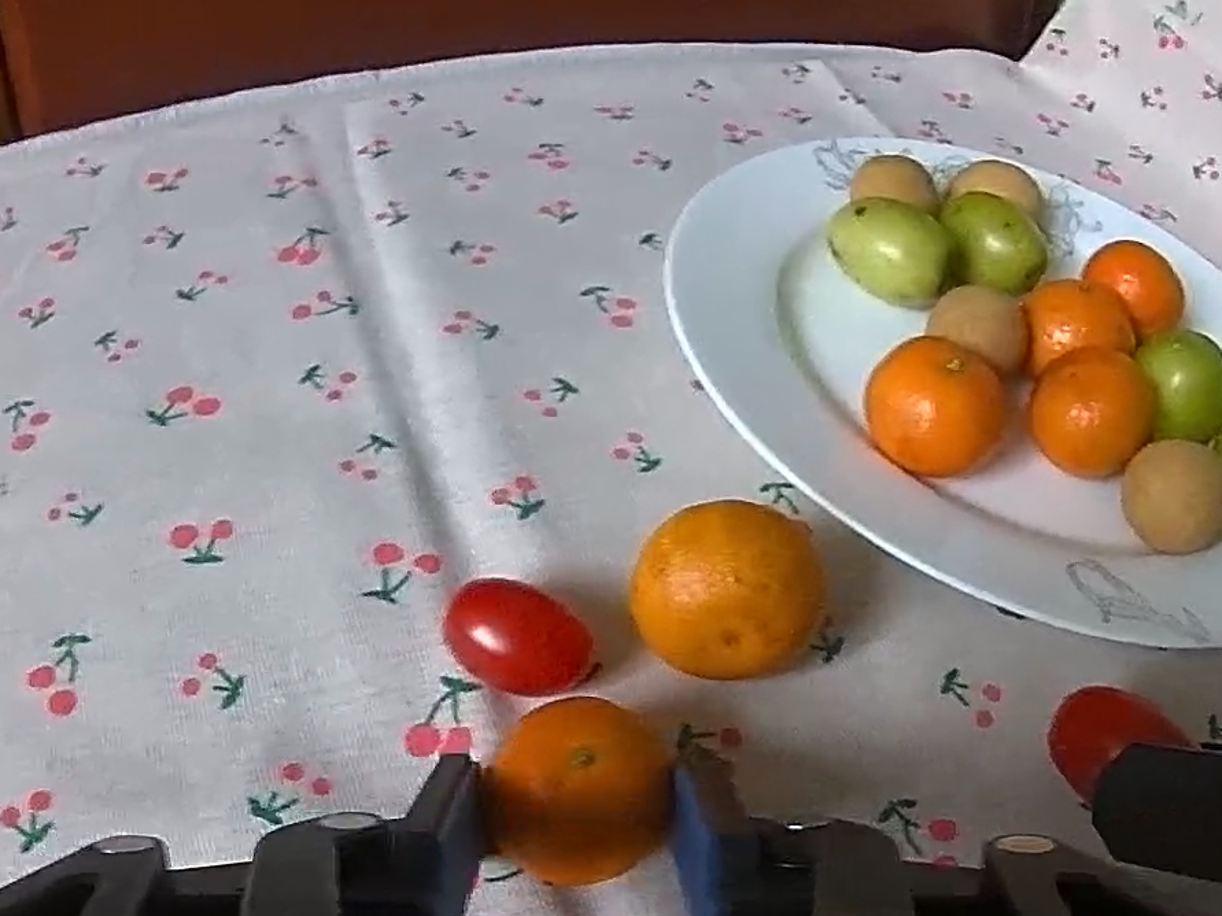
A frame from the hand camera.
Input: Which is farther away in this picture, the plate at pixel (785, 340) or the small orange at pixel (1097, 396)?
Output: plate
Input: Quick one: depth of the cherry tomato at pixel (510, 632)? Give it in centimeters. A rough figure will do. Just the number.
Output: 18
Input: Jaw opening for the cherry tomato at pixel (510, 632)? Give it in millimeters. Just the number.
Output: 19
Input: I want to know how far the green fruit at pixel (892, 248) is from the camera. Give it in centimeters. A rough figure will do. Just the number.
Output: 25
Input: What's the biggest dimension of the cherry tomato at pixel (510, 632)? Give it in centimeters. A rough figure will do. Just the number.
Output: 3
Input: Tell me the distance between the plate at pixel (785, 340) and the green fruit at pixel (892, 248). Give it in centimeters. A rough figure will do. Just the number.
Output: 4
